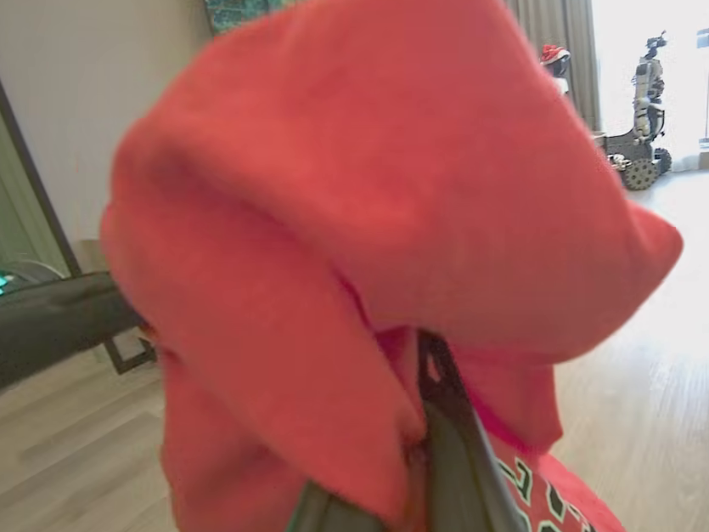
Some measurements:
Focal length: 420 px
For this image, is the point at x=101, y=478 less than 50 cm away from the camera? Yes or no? no
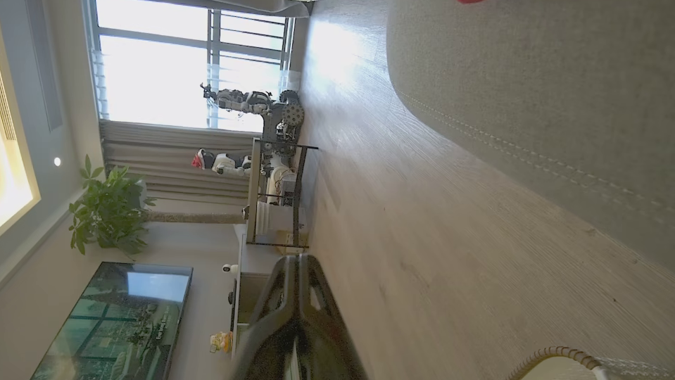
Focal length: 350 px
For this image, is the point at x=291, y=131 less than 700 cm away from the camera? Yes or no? yes
